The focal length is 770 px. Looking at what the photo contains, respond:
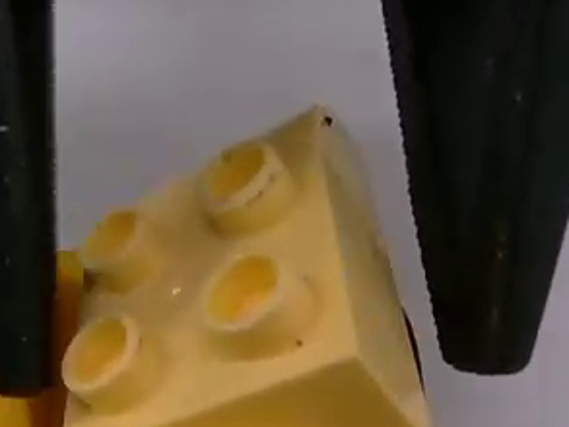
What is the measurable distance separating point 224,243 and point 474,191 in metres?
0.026

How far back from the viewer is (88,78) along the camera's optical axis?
0.616ft

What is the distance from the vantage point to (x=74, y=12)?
0.212 m

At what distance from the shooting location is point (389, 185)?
0.532 feet

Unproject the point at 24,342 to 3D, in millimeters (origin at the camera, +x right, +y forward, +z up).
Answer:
(-26, 73, -13)

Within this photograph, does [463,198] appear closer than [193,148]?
Yes

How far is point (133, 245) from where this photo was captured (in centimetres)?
8.2

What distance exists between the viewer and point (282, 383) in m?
0.068

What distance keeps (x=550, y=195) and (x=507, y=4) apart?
18 millimetres

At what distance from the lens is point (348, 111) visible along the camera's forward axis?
0.181 meters

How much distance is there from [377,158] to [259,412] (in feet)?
0.346

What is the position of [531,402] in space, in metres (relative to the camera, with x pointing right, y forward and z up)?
(0.038, 0.124, -0.030)

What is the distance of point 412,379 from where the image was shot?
0.082m

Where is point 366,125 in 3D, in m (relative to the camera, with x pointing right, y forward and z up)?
(0.018, 0.177, 0.019)

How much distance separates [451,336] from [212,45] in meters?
0.131

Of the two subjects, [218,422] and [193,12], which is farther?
[193,12]

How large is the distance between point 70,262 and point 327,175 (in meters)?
0.034

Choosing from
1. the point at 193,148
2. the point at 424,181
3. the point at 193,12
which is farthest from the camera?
the point at 193,12

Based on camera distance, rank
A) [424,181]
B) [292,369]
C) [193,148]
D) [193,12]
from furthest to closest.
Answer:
[193,12], [193,148], [424,181], [292,369]

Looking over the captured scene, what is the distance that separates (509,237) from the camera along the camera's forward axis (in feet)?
0.259

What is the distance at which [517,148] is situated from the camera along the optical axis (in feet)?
0.250

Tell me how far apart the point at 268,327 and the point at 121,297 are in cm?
2.1
